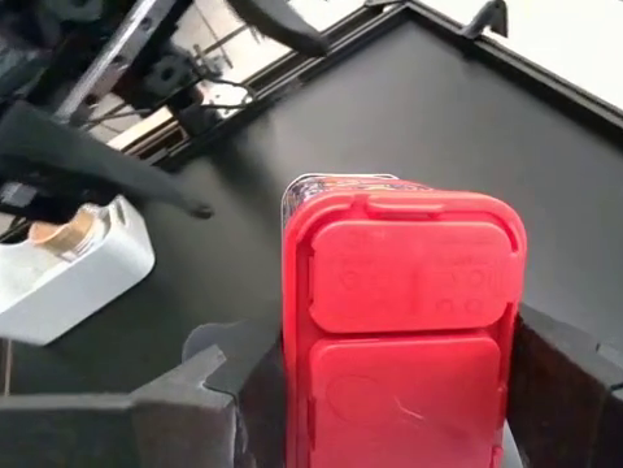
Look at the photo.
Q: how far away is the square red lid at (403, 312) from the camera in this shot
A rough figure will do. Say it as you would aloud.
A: Eight centimetres
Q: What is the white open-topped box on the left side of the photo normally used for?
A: It is normally used for holding or storing small items.
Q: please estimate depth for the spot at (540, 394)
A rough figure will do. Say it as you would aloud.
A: Seven centimetres
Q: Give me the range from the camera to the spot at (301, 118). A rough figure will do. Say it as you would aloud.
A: Sixty-two centimetres
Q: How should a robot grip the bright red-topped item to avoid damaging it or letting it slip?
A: Hold it by opposite sides with a firm but gentle grip, and keep it upright.
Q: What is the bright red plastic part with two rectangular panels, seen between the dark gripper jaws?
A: It is the lid of a container.
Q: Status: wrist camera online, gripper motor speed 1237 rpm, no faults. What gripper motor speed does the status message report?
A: The reported gripper motor speed is 1237 rpm.
